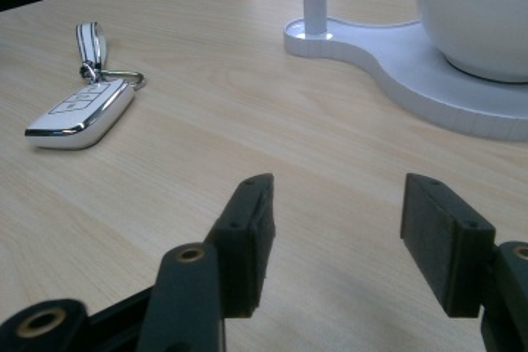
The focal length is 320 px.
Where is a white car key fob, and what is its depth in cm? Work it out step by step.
Location: (72, 126)
Endpoints: (42, 147), (130, 86)
Size in pixels = sqrt((130 - 42)^2 + (147 - 86)^2) = 107 px
Physical size ≈ 6.8 cm
Depth = focal length * physical size / size in pixels = 320 * 6.8 / 107 = 20.3 cm
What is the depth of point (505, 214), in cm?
15.0
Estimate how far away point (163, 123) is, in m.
0.219
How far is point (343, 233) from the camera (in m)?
0.147
